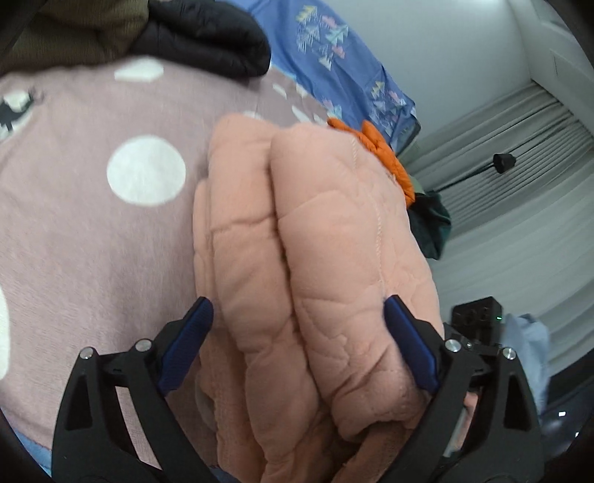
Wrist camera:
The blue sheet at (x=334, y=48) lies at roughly 86.0 centimeters from the camera.
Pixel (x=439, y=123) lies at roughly 142.9 centimeters from the camera.
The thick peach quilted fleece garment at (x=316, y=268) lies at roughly 9.8 centimeters from the camera.
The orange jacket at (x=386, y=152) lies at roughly 53.6 centimeters from the camera.
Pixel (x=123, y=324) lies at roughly 10.2 centimeters from the camera.
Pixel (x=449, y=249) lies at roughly 123.2 centimeters from the camera.
